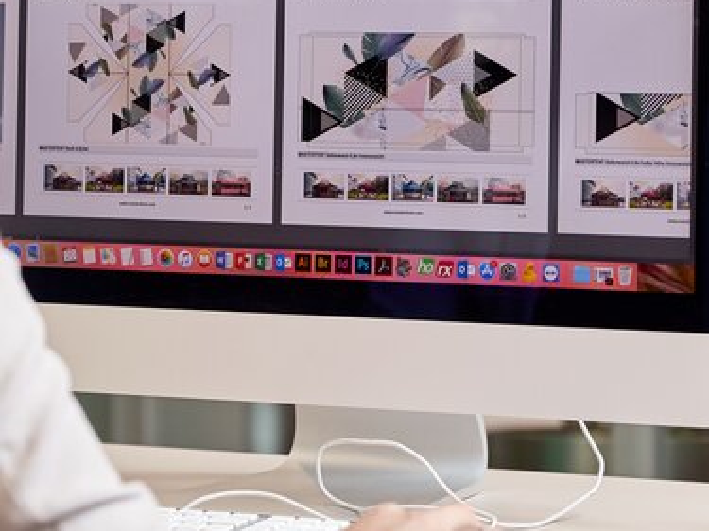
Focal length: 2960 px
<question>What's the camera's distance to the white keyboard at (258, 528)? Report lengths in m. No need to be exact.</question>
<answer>1.71</answer>
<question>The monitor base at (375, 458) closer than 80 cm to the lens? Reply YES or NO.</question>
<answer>NO</answer>
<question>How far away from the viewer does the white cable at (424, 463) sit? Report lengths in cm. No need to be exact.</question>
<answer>189</answer>
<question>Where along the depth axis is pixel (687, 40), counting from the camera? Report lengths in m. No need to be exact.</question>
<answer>1.78</answer>
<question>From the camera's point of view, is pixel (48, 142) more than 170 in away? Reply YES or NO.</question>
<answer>NO</answer>
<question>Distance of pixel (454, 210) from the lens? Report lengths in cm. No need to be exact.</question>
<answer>181</answer>
